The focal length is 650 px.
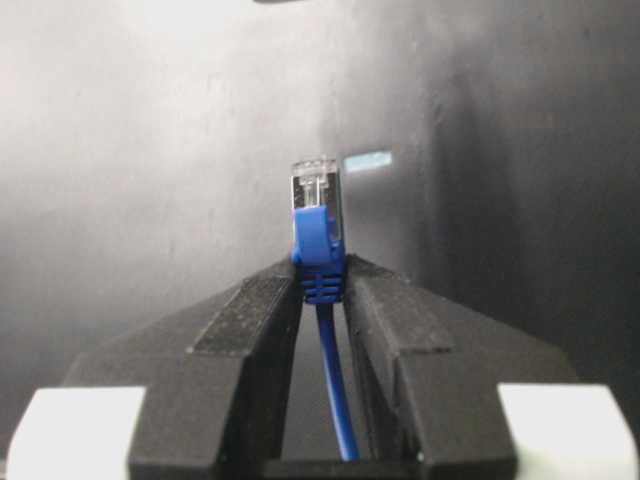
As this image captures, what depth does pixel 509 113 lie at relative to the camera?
0.814 ft

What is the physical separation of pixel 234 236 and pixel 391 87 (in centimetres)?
8.7

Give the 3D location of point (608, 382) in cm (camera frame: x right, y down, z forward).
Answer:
(9.4, 4.3, 20.8)

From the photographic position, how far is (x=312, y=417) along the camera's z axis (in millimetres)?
223

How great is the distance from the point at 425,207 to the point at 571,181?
5.3 centimetres

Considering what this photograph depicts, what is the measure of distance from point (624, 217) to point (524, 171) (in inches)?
1.48

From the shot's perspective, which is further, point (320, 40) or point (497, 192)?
point (320, 40)

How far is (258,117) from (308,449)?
0.13m

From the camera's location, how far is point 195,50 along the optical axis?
11.41 inches

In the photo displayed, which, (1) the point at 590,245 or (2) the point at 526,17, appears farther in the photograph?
(2) the point at 526,17

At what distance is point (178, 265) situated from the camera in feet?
0.83

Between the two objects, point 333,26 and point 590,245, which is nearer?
point 590,245

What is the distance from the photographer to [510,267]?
227 mm

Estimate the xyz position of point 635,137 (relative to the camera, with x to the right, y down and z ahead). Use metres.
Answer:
(0.116, -0.040, 0.235)

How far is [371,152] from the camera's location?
0.25m

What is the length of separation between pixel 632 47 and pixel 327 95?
0.12 m

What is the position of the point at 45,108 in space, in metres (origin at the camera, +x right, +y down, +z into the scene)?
(-0.123, -0.064, 0.295)

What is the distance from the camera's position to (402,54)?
0.877 feet

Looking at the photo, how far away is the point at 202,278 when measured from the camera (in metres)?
0.25

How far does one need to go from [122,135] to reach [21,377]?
0.354 ft

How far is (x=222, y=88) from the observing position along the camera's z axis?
0.28m
